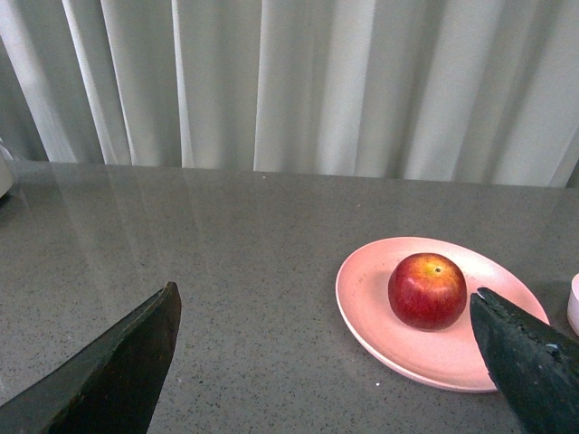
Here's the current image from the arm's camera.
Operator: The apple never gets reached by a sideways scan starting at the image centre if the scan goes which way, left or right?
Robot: left
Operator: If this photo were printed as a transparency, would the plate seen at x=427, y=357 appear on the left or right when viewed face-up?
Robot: right
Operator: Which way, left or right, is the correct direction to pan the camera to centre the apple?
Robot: right
